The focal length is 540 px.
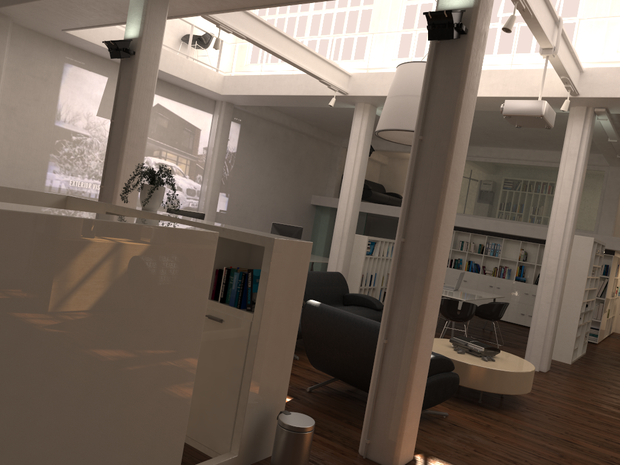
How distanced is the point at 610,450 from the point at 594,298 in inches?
290

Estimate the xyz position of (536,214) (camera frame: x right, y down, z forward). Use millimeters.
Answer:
(6969, -549, 16502)

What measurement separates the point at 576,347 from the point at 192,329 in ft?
34.6

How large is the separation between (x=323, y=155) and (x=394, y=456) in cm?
1621

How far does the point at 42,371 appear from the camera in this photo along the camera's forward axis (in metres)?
2.88

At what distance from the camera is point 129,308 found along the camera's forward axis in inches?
129

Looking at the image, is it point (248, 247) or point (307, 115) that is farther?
point (307, 115)

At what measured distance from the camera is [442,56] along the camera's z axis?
16.0 ft

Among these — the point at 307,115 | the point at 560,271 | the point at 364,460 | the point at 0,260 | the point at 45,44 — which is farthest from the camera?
the point at 307,115

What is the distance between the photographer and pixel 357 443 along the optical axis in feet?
17.4

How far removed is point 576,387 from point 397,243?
249 inches

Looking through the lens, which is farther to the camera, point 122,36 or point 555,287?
point 122,36

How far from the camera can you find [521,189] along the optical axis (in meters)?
16.8

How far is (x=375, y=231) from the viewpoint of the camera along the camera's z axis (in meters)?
23.9

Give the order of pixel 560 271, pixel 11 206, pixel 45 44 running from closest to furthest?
pixel 11 206 < pixel 560 271 < pixel 45 44

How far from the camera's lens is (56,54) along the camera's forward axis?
11.6 meters

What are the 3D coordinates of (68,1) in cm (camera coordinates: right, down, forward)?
(-403, -385, 895)

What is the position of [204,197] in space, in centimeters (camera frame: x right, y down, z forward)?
(-303, -100, 1547)

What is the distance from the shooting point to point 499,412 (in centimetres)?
711

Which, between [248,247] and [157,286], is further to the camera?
[248,247]

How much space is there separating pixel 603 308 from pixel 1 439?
1538 cm

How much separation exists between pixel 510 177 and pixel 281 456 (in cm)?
1477

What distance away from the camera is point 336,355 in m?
6.17
